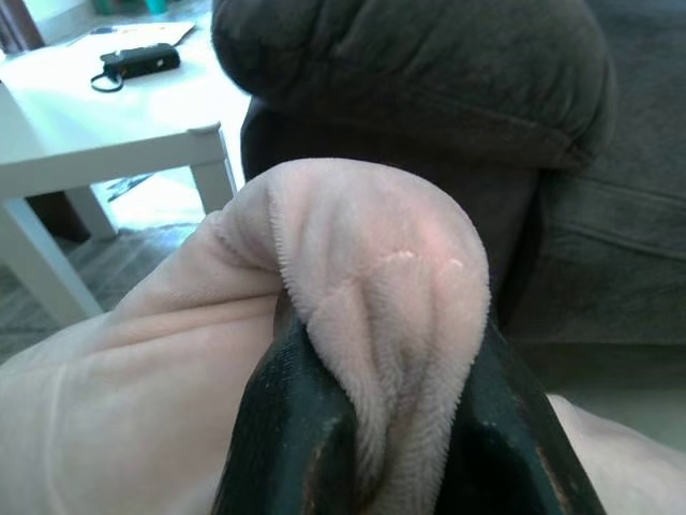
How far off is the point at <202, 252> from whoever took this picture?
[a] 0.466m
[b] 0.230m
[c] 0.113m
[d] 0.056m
[c]
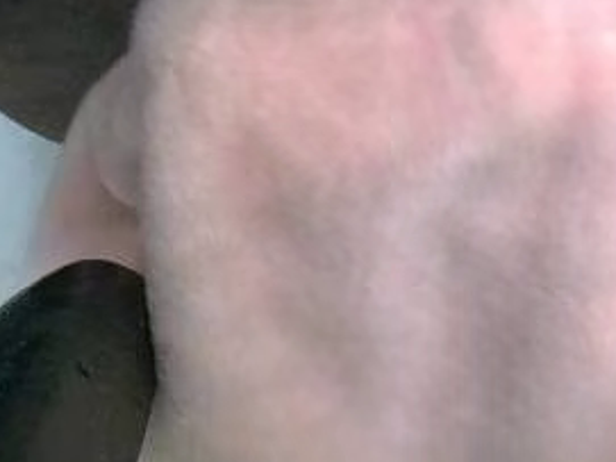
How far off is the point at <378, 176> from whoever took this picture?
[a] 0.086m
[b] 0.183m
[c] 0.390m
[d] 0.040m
[a]
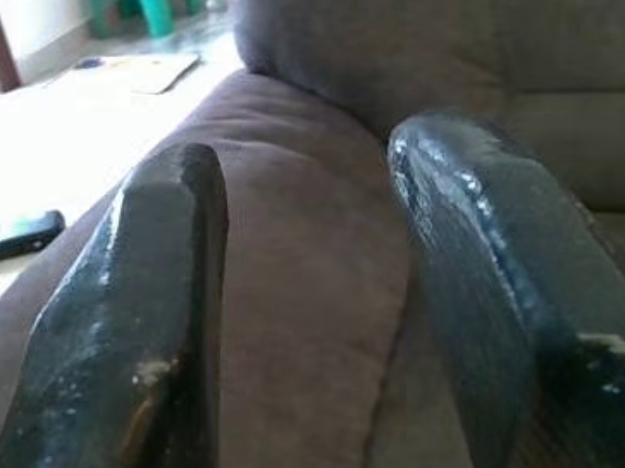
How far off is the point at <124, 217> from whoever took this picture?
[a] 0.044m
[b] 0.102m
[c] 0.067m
[c]
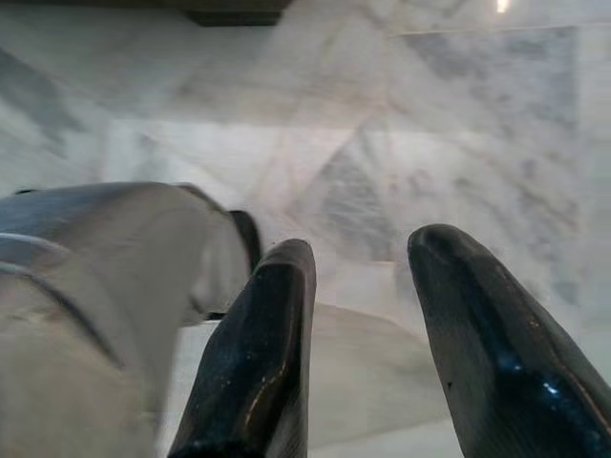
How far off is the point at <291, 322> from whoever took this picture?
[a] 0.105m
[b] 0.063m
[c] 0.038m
[b]
